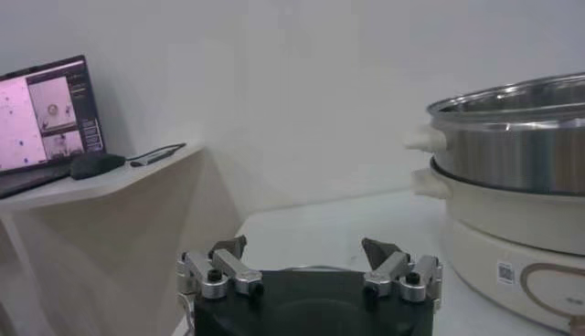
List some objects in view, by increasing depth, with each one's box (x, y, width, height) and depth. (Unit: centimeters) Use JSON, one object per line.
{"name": "white electric steamer pot", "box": [406, 73, 179, 262], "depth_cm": 27.7}
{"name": "black computer mouse", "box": [70, 152, 56, 28], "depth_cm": 54.4}
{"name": "black laptop", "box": [0, 56, 105, 142], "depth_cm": 74.0}

